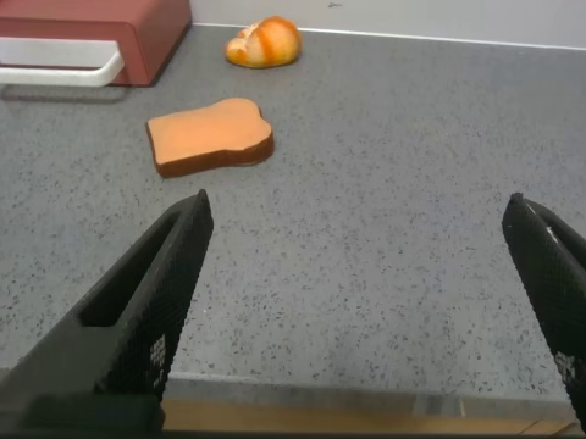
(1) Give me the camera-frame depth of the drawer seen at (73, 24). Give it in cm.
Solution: About 46.0 cm
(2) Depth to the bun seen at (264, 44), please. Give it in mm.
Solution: About 528 mm
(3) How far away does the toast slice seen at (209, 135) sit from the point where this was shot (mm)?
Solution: About 403 mm
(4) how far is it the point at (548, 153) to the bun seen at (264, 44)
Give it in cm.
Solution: About 37.4 cm
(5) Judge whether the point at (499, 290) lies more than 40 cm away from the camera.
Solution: No
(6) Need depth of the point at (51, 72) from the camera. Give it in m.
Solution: About 0.449 m
